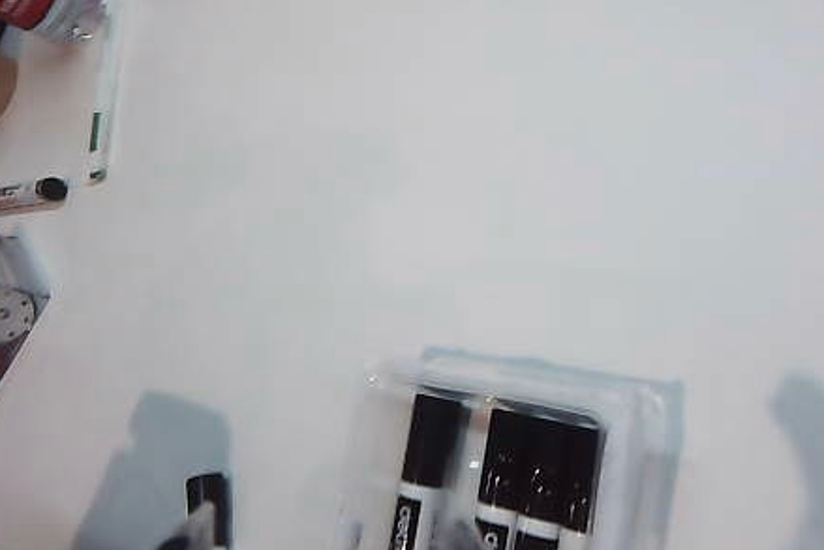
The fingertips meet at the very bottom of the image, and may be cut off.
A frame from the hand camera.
to reach the loose marker near [211, 494] do the jaws go right?
Answer: No
How far does the arm still need to advance before the fingertips are even with the loose marker near [211, 494]? A rough figure will do.
Answer: 19 centimeters
How far should the end effector advance along its axis to be level with the box near [648, 492]? A rough figure will do.
Answer: 12 centimeters
Does the box near [648, 492] appear on the right-hand side relative to the gripper?
Answer: Yes
